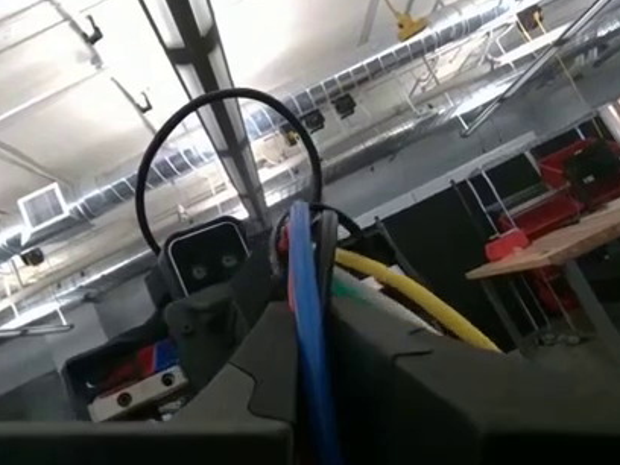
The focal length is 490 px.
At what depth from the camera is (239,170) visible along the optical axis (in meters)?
3.464

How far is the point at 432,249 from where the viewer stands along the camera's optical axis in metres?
4.739

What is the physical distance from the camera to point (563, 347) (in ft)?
12.952

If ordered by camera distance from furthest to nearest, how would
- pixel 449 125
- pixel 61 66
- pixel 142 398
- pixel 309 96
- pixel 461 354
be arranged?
pixel 449 125, pixel 309 96, pixel 61 66, pixel 142 398, pixel 461 354

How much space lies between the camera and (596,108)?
512.3 cm

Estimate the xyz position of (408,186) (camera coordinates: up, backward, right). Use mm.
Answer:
(465, -5084, 964)

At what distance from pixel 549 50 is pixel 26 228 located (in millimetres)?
5002

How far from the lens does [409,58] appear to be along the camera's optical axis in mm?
4084

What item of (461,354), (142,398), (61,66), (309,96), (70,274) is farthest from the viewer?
(70,274)

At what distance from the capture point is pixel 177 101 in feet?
11.871

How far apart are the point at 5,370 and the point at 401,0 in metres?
5.098

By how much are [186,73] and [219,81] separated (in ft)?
0.574

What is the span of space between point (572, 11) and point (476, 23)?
1.419 meters

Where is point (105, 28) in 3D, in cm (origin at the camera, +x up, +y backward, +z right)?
(114.5, -262.9, -114.5)

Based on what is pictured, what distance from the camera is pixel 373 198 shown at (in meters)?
5.048

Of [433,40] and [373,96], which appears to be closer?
[433,40]

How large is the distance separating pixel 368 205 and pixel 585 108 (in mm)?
2369

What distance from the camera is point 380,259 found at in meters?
0.284

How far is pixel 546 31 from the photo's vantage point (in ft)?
16.136

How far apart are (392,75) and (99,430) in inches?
192.68

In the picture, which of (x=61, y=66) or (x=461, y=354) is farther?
(x=61, y=66)

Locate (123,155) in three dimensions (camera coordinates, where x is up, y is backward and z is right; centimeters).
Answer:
(64.2, -395.3, -155.9)

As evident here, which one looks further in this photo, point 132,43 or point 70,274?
point 70,274
